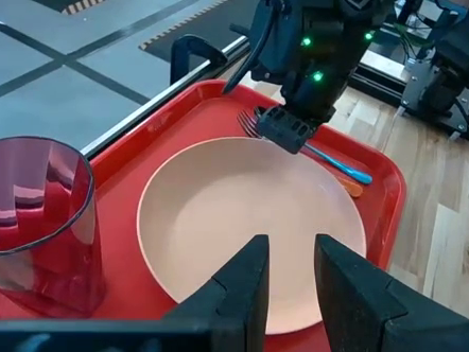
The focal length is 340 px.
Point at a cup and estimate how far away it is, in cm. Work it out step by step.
Location: (11, 214)
Edges: (13, 138), (13, 301)
Span in the image = 301 − 138 = 163 px
True span ≈ 11.1 cm
Distance = focal length × true span / span in the image = 340 × 11.1 / 163 = 23.2 cm
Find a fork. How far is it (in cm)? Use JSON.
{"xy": [354, 174], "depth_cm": 51.0}
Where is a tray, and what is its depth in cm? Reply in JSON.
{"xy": [194, 119], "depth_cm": 51.8}
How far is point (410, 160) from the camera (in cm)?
56.9
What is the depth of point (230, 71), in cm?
61.8
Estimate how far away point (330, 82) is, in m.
0.36
